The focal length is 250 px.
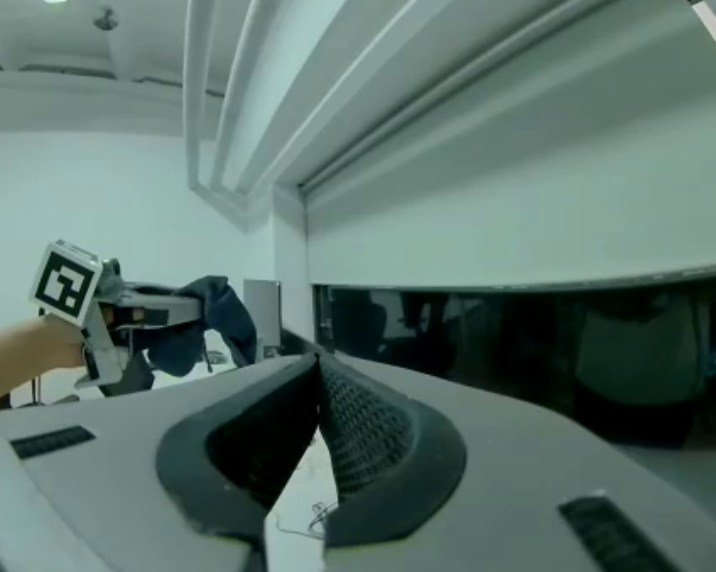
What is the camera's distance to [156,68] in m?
1.42

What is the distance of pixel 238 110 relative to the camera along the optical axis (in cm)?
94.8

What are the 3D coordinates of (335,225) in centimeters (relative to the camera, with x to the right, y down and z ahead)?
(-11.4, -30.9, 127.3)

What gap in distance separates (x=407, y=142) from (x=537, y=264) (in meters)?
0.58

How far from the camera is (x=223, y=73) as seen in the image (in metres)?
1.71

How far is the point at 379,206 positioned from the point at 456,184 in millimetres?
359

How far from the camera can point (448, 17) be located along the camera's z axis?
0.39m

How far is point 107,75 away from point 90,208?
4.805ft

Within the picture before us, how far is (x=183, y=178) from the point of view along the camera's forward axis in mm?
1785

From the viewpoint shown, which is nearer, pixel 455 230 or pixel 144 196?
pixel 455 230

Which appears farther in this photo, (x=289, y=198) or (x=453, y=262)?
(x=289, y=198)

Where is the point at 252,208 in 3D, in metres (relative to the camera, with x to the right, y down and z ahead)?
(-0.852, -0.613, 1.876)

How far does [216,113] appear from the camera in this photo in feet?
6.39

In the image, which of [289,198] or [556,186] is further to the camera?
[289,198]

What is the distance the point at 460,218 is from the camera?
701mm

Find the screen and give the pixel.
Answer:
(595, 346)

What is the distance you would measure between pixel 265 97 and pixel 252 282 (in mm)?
1011

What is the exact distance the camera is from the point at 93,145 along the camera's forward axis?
1258 mm
